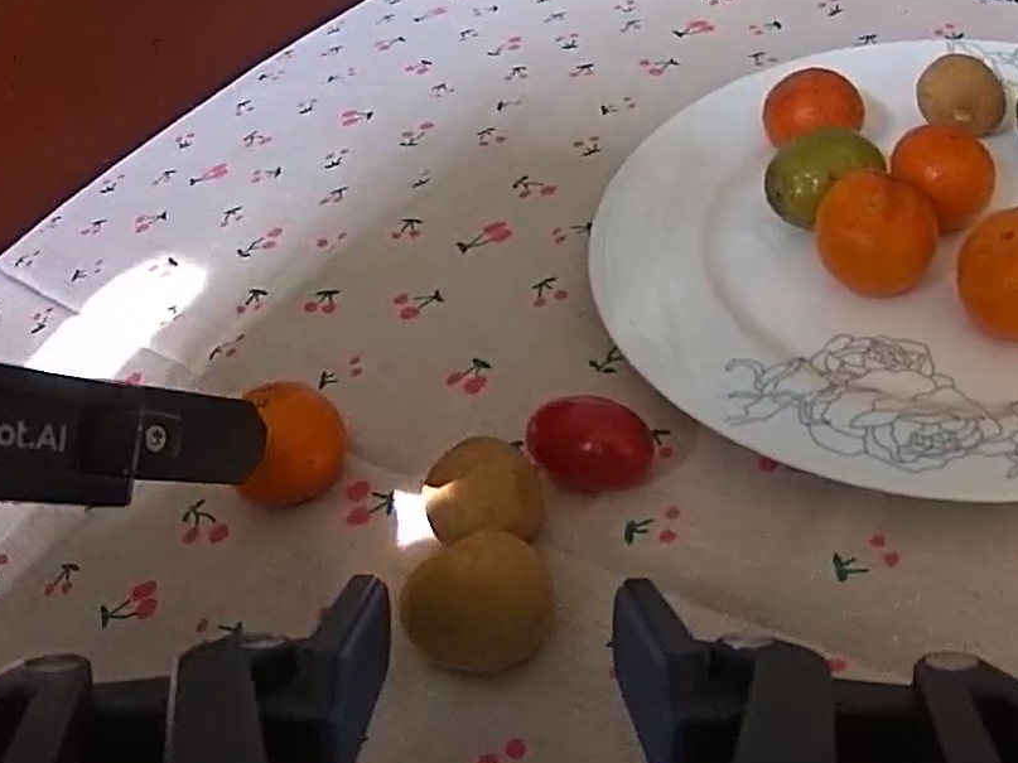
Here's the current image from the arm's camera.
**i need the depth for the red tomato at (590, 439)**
8.0 inches.

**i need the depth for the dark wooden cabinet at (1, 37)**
14.7 inches.

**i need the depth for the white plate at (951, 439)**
7.0 inches.

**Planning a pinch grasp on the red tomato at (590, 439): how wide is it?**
1.1 inches.

